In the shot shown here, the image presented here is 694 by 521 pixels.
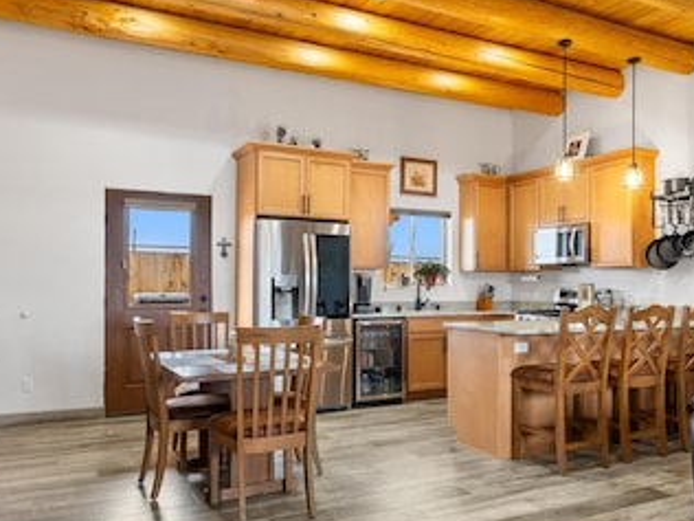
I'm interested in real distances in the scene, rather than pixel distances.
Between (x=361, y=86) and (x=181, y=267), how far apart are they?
2743mm

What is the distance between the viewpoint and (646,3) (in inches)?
188

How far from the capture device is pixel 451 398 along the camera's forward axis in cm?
503

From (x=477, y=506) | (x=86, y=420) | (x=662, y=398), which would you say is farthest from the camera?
(x=86, y=420)

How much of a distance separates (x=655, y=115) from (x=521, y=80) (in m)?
1.46

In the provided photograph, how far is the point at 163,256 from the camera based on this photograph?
6.41 meters

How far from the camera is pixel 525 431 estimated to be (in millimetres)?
4529

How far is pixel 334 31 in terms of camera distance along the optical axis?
5.72 m

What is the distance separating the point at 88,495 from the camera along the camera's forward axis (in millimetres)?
3950

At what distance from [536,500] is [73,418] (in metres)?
4.20

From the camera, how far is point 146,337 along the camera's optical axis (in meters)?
3.87

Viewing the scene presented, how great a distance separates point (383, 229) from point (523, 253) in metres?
1.80

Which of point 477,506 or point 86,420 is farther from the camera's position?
point 86,420

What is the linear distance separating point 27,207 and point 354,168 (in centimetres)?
297

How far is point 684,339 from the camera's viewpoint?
4.64 meters

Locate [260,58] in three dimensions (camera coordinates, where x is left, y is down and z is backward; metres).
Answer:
(0.77, -1.88, -6.31)

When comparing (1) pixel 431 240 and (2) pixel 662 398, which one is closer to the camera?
(2) pixel 662 398

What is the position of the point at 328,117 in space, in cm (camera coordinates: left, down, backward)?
(16, -151, -709)

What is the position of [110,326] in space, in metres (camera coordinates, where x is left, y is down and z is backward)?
(2.08, 0.60, -6.15)

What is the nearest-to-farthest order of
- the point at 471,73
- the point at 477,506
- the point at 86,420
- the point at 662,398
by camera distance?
the point at 477,506
the point at 662,398
the point at 86,420
the point at 471,73

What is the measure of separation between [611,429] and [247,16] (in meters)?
4.37

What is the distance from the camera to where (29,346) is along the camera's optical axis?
5.94 m
